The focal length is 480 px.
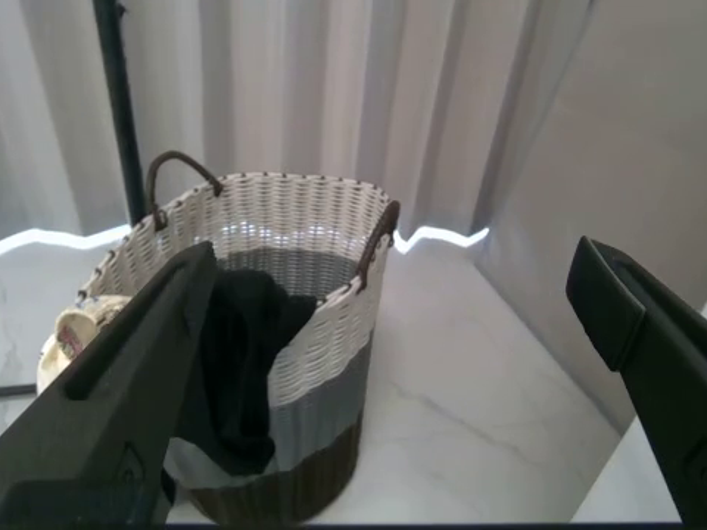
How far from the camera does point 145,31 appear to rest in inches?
41.44

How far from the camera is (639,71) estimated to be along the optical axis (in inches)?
39.92

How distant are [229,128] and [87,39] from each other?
14.08 inches

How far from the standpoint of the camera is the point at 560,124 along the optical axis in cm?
124.4

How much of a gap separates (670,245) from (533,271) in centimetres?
40.3

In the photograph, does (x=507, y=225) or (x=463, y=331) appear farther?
(x=507, y=225)

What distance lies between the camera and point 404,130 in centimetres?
132.3

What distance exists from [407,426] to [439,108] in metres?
0.835

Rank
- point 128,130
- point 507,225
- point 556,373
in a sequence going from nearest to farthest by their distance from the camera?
point 128,130
point 556,373
point 507,225

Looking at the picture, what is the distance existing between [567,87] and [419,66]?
1.281 ft

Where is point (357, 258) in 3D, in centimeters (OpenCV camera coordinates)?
(0.6, -1.3, 88.3)

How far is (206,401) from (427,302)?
92.6 cm

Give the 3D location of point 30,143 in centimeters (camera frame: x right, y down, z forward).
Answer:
(-77.9, -29.3, 114.0)

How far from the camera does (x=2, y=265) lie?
1.187 meters

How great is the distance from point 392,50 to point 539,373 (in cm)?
87.0

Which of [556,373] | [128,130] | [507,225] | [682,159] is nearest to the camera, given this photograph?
[128,130]

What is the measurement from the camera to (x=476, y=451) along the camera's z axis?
92.8 cm

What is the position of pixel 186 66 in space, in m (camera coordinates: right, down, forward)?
(-0.391, -0.464, 1.110)

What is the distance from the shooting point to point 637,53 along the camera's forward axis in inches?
40.37

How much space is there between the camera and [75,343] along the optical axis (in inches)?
16.33

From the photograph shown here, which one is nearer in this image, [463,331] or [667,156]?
[667,156]

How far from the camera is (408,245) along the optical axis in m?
1.506

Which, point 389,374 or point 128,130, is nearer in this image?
point 128,130
